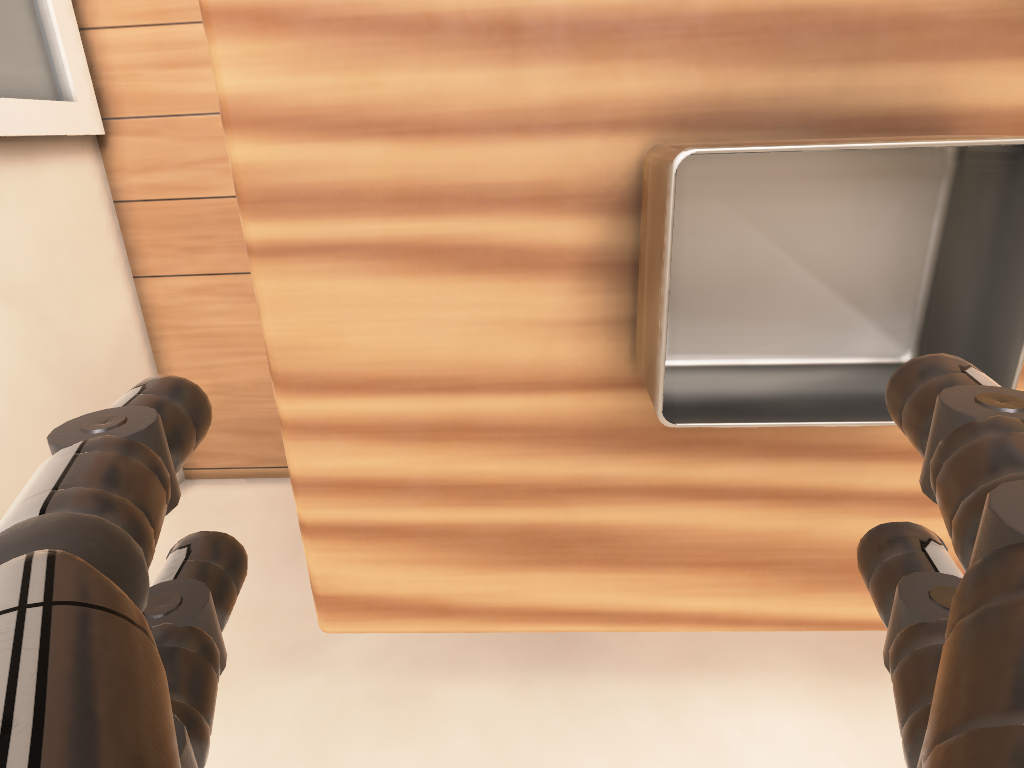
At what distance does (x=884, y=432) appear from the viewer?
0.437m

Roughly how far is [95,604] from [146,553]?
2.4 cm

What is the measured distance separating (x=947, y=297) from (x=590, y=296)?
207mm

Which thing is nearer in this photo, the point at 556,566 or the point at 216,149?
the point at 556,566

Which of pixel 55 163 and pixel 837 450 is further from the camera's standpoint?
pixel 55 163

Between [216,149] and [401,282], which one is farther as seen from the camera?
[216,149]

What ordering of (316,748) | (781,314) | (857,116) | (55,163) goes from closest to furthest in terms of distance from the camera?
(857,116) < (781,314) < (316,748) < (55,163)

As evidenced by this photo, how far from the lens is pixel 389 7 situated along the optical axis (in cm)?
35.6

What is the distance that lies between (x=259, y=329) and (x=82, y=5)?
60.0 cm

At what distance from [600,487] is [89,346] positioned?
3.428ft

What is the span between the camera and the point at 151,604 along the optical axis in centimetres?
11.9

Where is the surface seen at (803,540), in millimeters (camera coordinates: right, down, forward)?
(212, 114, 470)

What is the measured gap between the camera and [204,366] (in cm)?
130.9

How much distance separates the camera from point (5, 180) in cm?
95.7

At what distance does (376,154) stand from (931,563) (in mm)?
352

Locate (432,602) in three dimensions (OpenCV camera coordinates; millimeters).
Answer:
(-62, 170, 505)

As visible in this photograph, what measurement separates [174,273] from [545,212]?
1.084 m

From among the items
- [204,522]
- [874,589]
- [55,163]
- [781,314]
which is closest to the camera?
[874,589]

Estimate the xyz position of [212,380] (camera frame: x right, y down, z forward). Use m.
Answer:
(-0.610, -0.007, 1.320)

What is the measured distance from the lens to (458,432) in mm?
450

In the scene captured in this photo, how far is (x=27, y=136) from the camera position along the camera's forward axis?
1.000 m

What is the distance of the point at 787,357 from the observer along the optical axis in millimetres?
417

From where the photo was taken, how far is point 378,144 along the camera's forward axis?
15.07 inches
